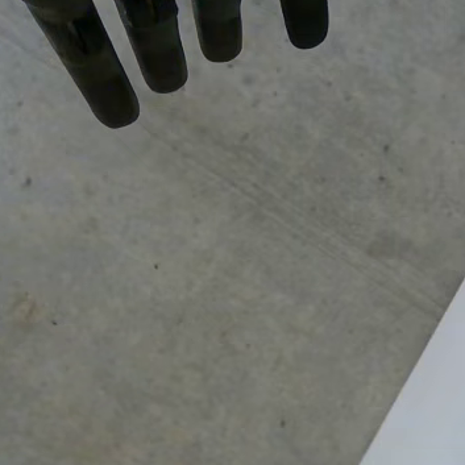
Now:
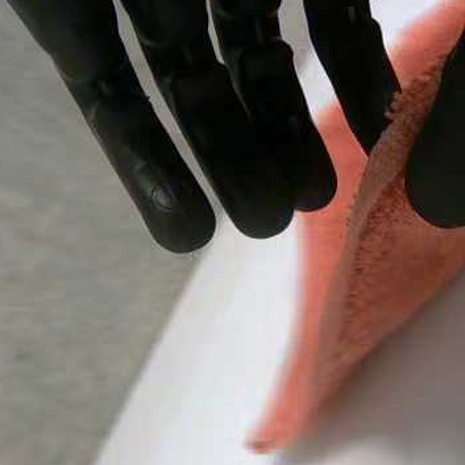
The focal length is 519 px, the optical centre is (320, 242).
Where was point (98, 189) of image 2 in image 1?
[342, 289]
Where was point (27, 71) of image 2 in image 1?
[294, 195]
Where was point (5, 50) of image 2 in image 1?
[280, 179]
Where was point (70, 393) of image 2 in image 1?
[314, 456]
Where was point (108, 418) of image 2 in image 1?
out of view
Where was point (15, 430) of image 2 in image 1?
out of view
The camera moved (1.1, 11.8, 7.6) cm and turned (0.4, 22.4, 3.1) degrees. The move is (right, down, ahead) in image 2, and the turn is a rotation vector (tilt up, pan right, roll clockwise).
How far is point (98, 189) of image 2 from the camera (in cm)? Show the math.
Same point in image 1: (342, 289)
Lens distortion: small
Without the rotation = (342, 289) rotated by (-0.4, -22.4, -3.1) degrees = (134, 300)
Shift in y = 300 - 189 = 111 px
Pixels from centre = 300 - 242 = 58 px
Depth = (focal length * move down - pixels from centre * move ahead) / shift = (519 * 11.8 - 58 * 7.6) / 111 = (6124.2 - 440.8) / 111 = 5683.4 / 111 = 51.2 cm
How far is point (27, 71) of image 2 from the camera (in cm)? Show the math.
Same point in image 1: (294, 195)
Lens distortion: small
Without the rotation = (294, 195) rotated by (-0.4, -22.4, -3.1) degrees = (72, 202)
Shift in y = 202 - 71 = 131 px
Pixels from centre = 202 - 242 = -40 px
Depth = (focal length * move down - pixels from centre * move ahead) / shift = (519 * 11.8 - (-40) * 7.6) / 131 = (6124.2 - (-304)) / 131 = 6428.2 / 131 = 49.1 cm
